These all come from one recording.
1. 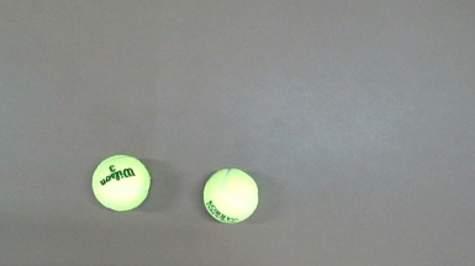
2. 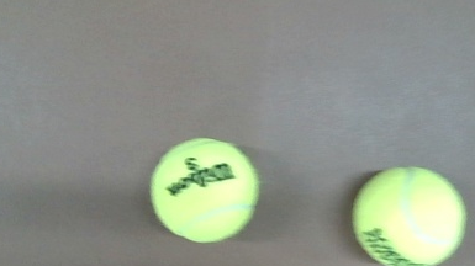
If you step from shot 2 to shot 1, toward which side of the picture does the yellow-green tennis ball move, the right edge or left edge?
left edge
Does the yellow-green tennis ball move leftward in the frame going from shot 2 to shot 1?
yes
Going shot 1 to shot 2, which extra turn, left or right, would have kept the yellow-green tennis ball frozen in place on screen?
right
